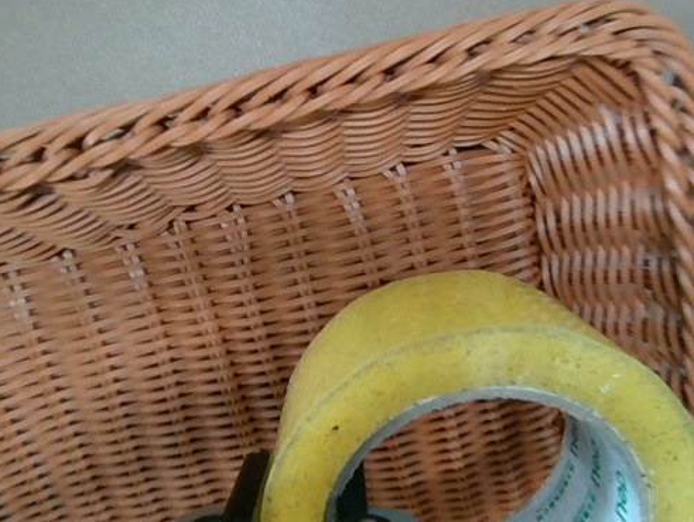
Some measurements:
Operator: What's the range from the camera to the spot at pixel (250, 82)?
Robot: The spot at pixel (250, 82) sits about 14.1 cm away.
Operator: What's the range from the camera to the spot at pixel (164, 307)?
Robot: The spot at pixel (164, 307) sits about 21.1 cm away.
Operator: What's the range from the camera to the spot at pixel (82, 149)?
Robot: The spot at pixel (82, 149) sits about 14.3 cm away.
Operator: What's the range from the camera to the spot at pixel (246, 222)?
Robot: The spot at pixel (246, 222) sits about 20.8 cm away.
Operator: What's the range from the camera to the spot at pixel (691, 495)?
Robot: The spot at pixel (691, 495) sits about 13.1 cm away.
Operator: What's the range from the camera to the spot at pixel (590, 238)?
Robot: The spot at pixel (590, 238) sits about 20.2 cm away.
